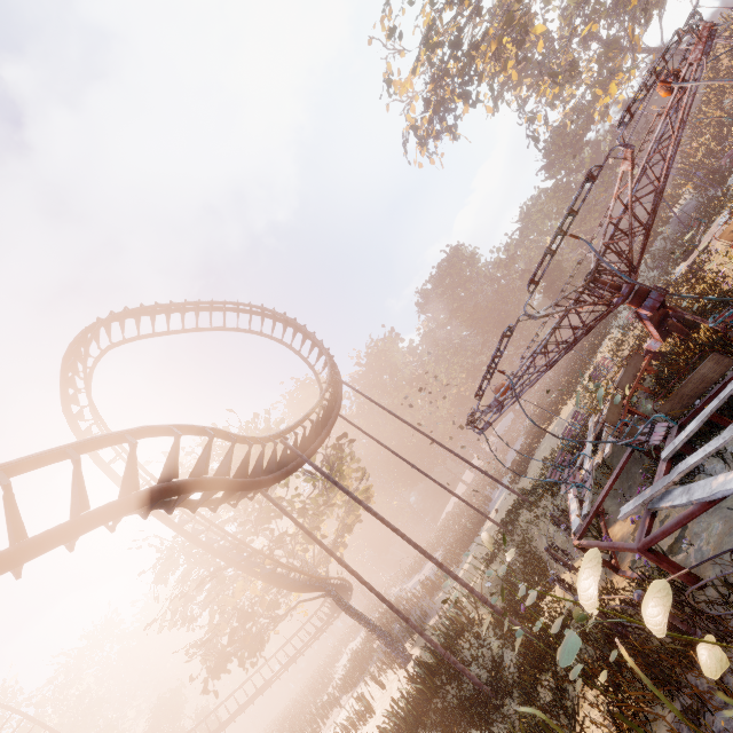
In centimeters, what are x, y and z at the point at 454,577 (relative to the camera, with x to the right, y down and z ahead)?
(251, 605, 1050)

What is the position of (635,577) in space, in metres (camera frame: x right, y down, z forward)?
(5.43, 4.27, 7.41)

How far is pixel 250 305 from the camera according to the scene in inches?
947

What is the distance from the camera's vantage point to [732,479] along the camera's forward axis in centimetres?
448

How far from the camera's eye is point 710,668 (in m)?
3.30

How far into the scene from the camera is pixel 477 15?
2797cm

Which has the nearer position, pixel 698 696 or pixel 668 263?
pixel 698 696

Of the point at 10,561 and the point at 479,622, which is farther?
the point at 479,622

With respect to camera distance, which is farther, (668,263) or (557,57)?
(557,57)

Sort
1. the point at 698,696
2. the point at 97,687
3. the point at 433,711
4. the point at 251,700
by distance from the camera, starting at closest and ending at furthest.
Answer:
the point at 698,696, the point at 433,711, the point at 251,700, the point at 97,687

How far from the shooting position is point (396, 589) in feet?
155

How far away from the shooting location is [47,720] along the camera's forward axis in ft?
152

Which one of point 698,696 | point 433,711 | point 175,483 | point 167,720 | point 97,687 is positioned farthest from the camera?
point 97,687

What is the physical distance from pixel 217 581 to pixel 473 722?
14984 mm

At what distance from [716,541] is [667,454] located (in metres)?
1.44

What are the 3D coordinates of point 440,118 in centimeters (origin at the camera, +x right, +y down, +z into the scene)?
(644, -2161, 3194)

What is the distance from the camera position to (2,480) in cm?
579

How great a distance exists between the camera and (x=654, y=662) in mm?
5312

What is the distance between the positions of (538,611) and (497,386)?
6.35 metres

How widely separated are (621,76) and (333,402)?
37.5 meters

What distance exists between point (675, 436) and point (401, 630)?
26.8 m

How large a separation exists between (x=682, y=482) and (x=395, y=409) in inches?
2313

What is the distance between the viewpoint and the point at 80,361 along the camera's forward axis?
18.7 metres
